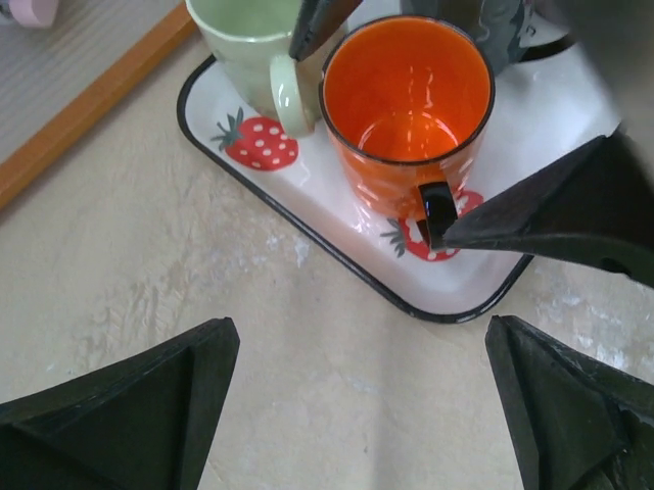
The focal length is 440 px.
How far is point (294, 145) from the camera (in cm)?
30.6
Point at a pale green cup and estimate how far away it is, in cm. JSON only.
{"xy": [245, 26], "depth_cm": 29.4}
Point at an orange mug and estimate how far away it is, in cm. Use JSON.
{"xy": [408, 81], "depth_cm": 26.3}
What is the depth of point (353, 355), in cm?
26.7
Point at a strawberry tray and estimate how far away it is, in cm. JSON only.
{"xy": [553, 112], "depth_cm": 30.4}
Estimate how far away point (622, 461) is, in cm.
6.7
